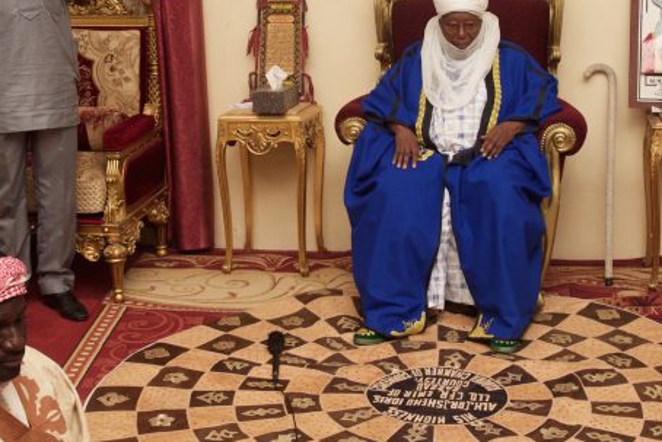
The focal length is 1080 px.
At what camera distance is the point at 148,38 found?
5147mm

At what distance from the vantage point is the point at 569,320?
174 inches

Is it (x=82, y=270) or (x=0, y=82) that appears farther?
(x=82, y=270)

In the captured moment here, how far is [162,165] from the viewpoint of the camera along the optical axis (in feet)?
17.2

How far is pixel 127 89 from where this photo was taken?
5185 mm

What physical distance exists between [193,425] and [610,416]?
1.36 metres

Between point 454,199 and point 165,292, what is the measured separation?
141 cm

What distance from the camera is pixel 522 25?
4842mm

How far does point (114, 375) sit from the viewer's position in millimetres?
3955

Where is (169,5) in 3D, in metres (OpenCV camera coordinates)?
(-0.77, -1.03, 5.09)

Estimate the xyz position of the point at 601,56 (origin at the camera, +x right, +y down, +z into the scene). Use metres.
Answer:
(1.27, -0.77, 5.03)

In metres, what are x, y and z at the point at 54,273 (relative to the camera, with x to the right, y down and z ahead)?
(-1.17, 0.22, 4.56)

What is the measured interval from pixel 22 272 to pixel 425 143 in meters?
2.50

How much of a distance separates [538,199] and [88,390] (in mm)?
1864

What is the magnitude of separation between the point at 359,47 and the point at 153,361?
1931mm

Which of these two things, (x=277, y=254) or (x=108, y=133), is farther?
(x=277, y=254)

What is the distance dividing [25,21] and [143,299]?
1311 millimetres

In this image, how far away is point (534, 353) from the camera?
409 cm

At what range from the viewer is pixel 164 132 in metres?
5.24

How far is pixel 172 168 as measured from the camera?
207 inches
